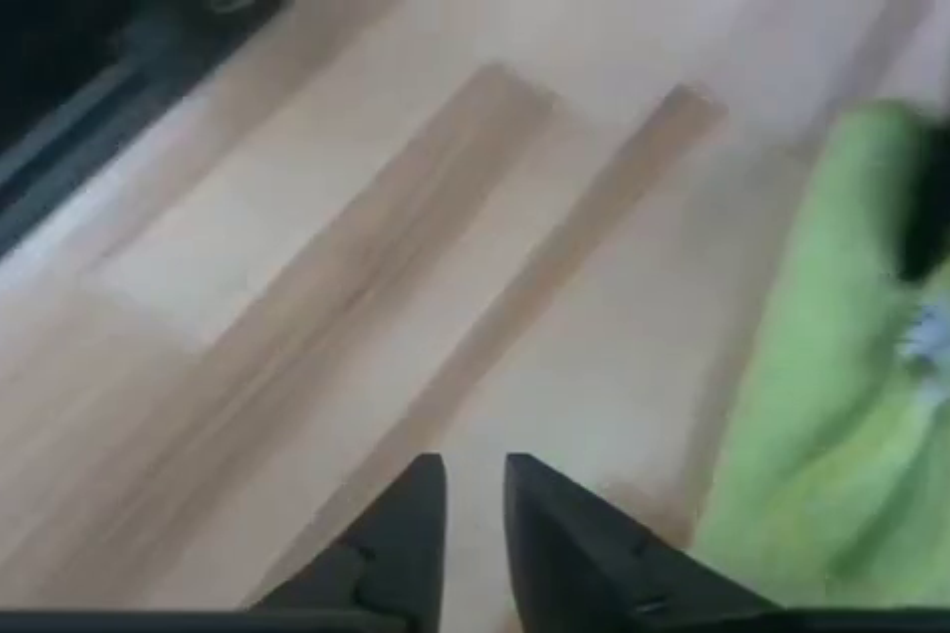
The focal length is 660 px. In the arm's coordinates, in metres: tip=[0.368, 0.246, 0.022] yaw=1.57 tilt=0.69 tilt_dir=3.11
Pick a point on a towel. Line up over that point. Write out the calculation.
Towel: at (852, 402)
Going straight down, the gripper lands at: (456, 502)
Offset right in the image ~ 0.087 m
Offset up in the image ~ 0.021 m
Image right, in the arm's axes = (cos(yaw), sin(yaw)) = (cos(1.57), sin(1.57)) = (0.001, 1.000)
Image up, in the arm's axes = (-sin(yaw), cos(yaw)) = (-1.000, 0.001)
Move = offset right * image right + offset up * image up = 0.087 * (0.001, 1.000) + 0.021 * (-1.000, 0.001) = (-0.021, 0.087) m
New position = tip + move = (0.368, 0.246) + (-0.021, 0.087) = (0.347, 0.333) m
Length of the move = sqrt((-0.021)**2 + 0.087**2) = 0.089 m
Lined up before moving (within 0.02 m)? 0.089 >= 0.02, so no
